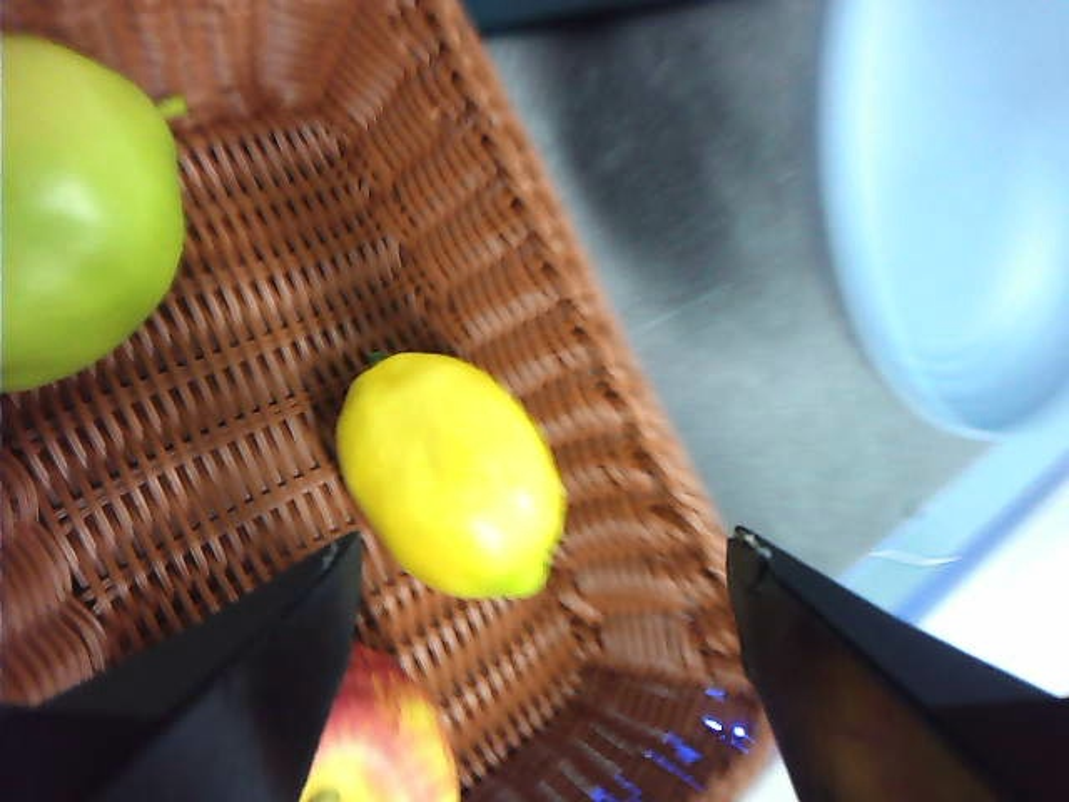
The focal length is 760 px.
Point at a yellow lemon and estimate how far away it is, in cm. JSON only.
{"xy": [453, 473], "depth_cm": 20.3}
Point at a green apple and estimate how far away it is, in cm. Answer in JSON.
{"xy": [75, 208], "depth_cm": 16.5}
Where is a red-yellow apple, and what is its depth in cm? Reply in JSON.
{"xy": [386, 736], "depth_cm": 17.5}
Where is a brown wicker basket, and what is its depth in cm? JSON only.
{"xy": [269, 251], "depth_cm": 24.4}
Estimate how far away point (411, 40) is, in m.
0.24
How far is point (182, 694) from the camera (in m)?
0.07
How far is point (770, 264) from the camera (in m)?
0.36
